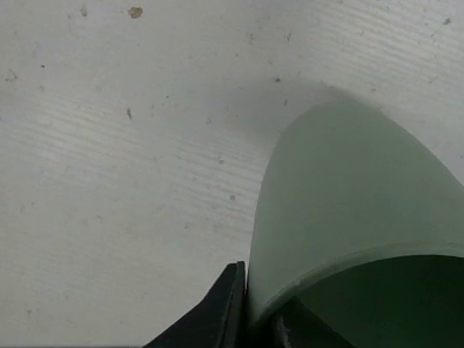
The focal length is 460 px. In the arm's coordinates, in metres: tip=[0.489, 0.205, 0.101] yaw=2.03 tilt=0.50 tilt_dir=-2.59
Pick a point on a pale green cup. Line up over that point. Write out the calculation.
Pale green cup: pixel (383, 223)
Spot straight below the gripper: (247, 227)
Error right in the image ≈ 0.034 m
Error up in the image ≈ 0.020 m
Image right, in the arm's axes = (cos(yaw), sin(yaw)) = (cos(2.03), sin(2.03)) = (-0.443, 0.896)
Image up, in the arm's axes = (-sin(yaw), cos(yaw)) = (-0.896, -0.443)
Move = error right × image right + error up × image up = 0.034 × (-0.443, 0.896) + 0.020 × (-0.896, -0.443) = (-0.033, 0.022) m
Goal = tip + move = (0.489, 0.205) + (-0.033, 0.022) = (0.456, 0.227) m
Distance to move = √((-0.033)² + 0.022²) = 0.040 m
Lined up already (within 0.02 m)? 0.040 ≥ 0.02, so no
